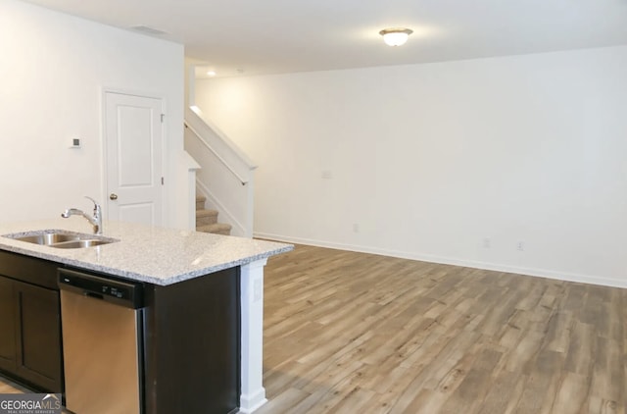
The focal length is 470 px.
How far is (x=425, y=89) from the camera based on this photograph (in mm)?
6277

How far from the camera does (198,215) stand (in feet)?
21.7

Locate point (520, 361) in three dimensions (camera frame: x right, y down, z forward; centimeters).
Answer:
(146, 109, 333)

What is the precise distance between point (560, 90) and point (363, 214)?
117 inches

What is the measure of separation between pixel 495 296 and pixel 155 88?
4340 millimetres

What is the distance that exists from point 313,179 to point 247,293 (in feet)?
16.2

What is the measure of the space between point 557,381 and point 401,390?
3.45 ft

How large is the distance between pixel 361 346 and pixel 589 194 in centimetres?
354

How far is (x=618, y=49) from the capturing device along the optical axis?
5.10 meters

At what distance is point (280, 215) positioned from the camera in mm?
7758

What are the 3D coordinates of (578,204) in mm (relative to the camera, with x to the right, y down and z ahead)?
(3048, -28, 5434)

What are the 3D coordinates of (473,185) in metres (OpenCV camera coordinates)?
(2.05, -0.27, 6.04)

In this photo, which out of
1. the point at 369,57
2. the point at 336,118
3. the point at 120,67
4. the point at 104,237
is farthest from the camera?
the point at 336,118

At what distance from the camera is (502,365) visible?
128 inches

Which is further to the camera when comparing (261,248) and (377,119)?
(377,119)

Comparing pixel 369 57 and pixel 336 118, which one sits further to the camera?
pixel 336 118

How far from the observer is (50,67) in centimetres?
438

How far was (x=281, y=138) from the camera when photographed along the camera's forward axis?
25.0 feet

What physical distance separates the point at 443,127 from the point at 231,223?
3.25 metres

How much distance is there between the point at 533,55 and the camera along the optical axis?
18.1 feet

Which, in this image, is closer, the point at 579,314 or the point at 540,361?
the point at 540,361

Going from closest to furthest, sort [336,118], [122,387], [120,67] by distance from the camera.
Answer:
[122,387] → [120,67] → [336,118]

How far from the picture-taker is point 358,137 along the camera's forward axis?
690 centimetres
